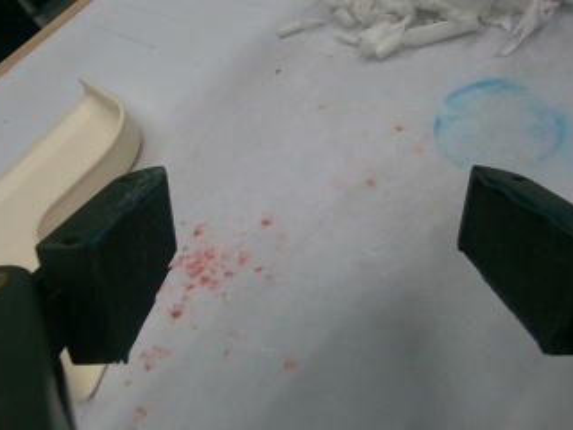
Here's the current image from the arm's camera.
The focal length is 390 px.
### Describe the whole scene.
Two dark gripper fingers reach over a pale surface scattered with small red crumbs. A cream-colored scoop-like object lies on the left, and a pile of white shreds sits at the top. A faint blue ring marks the surface on the right.

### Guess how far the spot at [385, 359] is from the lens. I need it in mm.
119

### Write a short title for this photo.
Tabletop cleanup scene

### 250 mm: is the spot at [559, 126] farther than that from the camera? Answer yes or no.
no

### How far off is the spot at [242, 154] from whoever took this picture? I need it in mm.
189

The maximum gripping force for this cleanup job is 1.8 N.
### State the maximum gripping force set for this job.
1.8 N

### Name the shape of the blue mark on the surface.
A rough circle

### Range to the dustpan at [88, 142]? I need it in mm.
238

